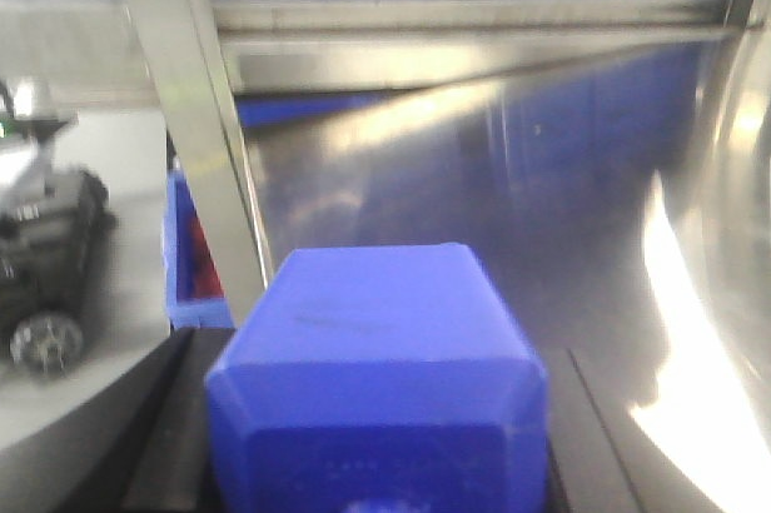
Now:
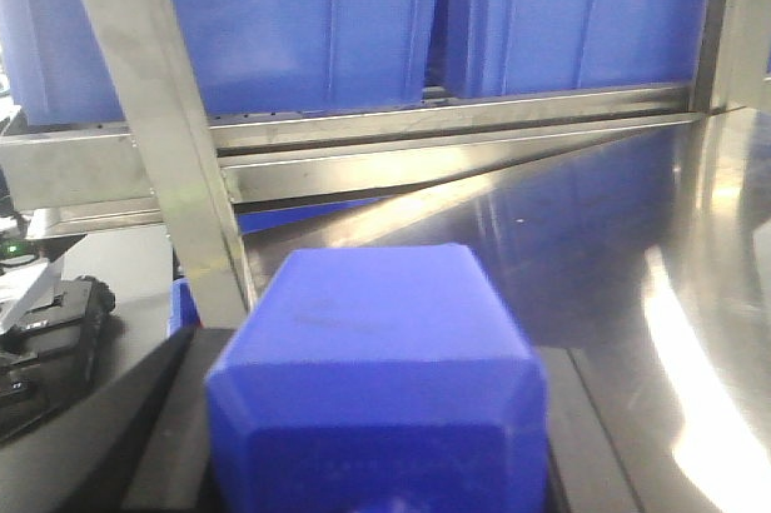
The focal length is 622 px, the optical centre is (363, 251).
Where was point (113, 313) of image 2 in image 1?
[106, 208]
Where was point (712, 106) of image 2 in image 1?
[750, 21]
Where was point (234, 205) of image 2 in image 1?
[235, 94]
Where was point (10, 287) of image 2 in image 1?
[0, 172]
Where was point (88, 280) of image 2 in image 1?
[80, 174]
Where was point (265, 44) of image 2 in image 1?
out of view
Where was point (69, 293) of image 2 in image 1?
[61, 185]
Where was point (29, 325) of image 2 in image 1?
[20, 215]
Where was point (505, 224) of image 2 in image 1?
[516, 135]
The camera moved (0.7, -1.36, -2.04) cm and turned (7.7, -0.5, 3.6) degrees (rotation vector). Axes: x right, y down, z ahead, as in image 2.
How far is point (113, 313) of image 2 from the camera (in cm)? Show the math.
Same point in image 1: (106, 208)
Lens distortion: small
Without the rotation = (106, 208) rotated by (-7.7, 0.5, -3.6) degrees = (112, 308)
Parallax in y = 308 - 313 = -5 px, too small to triangulate
Depth by eye: about 184.8 cm
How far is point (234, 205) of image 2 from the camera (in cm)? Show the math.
Same point in image 1: (235, 94)
Lens distortion: small
Without the rotation = (235, 94) rotated by (-7.7, 0.5, -3.6) degrees = (237, 189)
Parallax in y = 189 - 205 = -16 px
Pixels from centre = 189 - 251 = -62 px
Depth = (focal length * move down - pixels from centre * move ahead) / parallax = (622 * (-1.36) - (-62) * (-2.04)) / (-16) = (-845.92 - 126.48) / (-16) = -972.4 / (-16) = 60.8 cm
